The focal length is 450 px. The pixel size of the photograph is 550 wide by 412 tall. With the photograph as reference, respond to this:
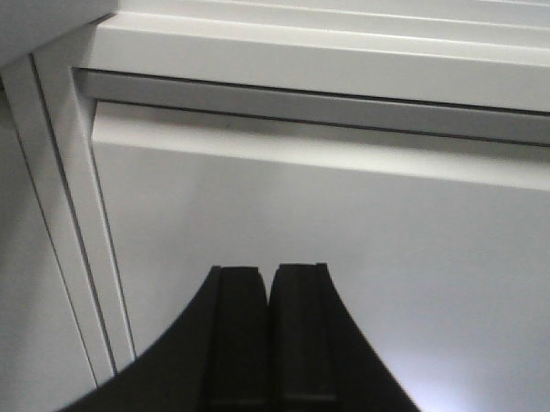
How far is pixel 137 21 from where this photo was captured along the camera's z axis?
231 mm

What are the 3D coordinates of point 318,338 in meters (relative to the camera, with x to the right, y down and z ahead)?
(0.008, 0.025, 0.085)

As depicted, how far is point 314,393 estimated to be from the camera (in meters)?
0.07

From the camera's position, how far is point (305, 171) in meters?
0.27

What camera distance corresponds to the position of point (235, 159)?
0.876 feet

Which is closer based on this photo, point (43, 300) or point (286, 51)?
point (286, 51)

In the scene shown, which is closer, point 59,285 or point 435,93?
point 435,93

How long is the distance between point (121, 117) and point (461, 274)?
0.792ft

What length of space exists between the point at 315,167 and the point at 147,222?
0.12 metres

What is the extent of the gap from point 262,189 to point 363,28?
10.9 cm

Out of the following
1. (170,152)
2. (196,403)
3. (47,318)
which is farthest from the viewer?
(47,318)

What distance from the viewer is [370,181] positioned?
0.27 metres

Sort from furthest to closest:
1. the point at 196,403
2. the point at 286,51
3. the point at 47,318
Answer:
the point at 47,318 > the point at 286,51 > the point at 196,403

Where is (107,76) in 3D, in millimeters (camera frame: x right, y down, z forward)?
(-92, -71, 243)

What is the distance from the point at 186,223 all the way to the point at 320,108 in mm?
123

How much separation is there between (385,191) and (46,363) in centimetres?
36.8

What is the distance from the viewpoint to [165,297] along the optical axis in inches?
14.04

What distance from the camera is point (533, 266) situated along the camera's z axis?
0.29 meters

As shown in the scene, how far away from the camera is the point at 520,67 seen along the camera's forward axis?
21.8cm

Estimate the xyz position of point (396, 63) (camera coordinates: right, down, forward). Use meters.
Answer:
(0.061, -0.071, 0.221)

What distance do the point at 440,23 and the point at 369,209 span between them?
11.2 cm

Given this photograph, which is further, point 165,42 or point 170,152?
point 170,152

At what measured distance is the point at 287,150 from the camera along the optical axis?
265 millimetres
